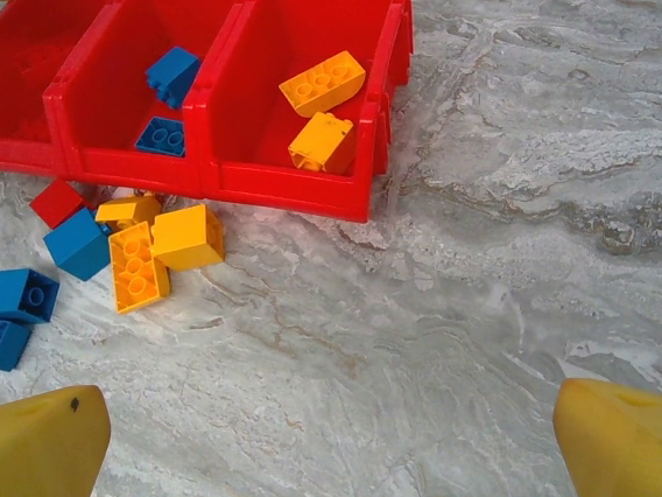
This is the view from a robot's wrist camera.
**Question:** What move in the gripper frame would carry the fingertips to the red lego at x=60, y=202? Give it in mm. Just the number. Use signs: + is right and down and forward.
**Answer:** -205, 55, 255

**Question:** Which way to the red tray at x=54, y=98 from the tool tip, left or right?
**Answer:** left

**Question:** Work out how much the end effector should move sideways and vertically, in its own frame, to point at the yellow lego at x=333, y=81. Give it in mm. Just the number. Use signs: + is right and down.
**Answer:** 6, -27

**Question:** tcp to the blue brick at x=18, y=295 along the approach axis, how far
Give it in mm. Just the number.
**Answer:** 197

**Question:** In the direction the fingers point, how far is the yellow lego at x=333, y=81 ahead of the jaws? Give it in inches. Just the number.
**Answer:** 12.1

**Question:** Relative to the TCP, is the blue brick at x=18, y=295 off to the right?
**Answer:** No.

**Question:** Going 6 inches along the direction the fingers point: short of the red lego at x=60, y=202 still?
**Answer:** Yes.

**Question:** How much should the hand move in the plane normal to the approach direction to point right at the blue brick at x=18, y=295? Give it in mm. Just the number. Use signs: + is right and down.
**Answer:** -216, 102

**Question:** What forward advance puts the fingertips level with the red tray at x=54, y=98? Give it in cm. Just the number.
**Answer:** 27.1

